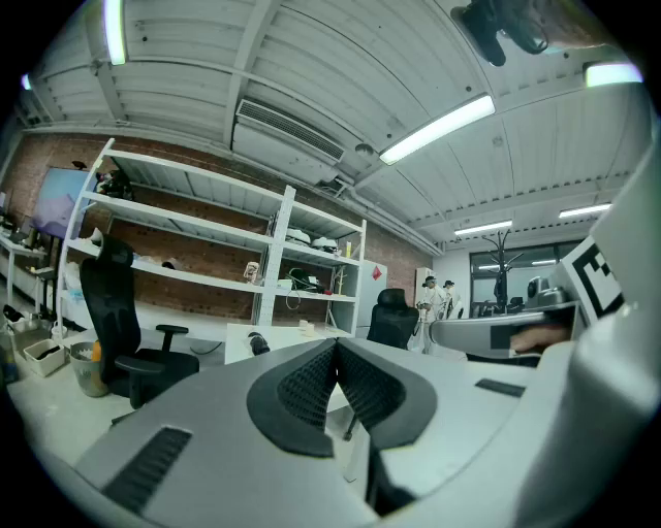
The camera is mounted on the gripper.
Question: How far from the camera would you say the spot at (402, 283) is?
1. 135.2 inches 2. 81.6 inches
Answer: 1

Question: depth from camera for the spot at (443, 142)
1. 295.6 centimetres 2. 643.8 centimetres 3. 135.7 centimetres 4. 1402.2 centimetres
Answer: 3

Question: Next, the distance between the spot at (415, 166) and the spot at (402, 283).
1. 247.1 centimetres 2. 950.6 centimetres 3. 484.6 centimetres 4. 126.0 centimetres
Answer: 1

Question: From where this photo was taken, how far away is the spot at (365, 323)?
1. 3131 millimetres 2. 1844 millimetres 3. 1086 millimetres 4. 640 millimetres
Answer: 2

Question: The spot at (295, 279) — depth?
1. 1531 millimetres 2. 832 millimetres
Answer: 1

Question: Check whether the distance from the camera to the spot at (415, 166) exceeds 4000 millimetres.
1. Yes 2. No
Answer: 2

